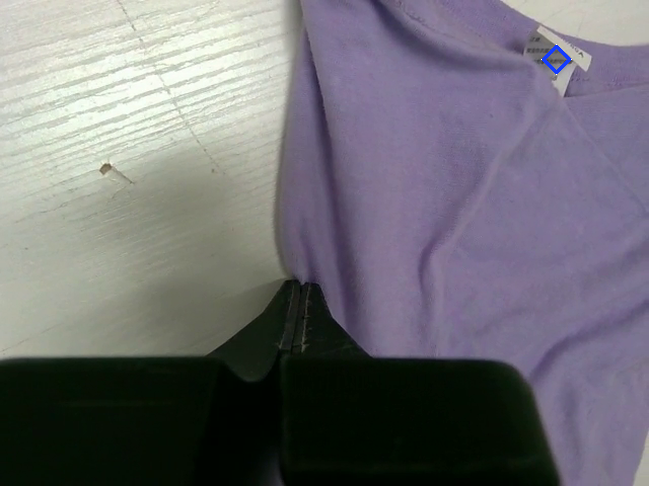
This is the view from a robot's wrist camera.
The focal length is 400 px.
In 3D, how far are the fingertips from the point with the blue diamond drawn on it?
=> Approx. 13.2 centimeters.
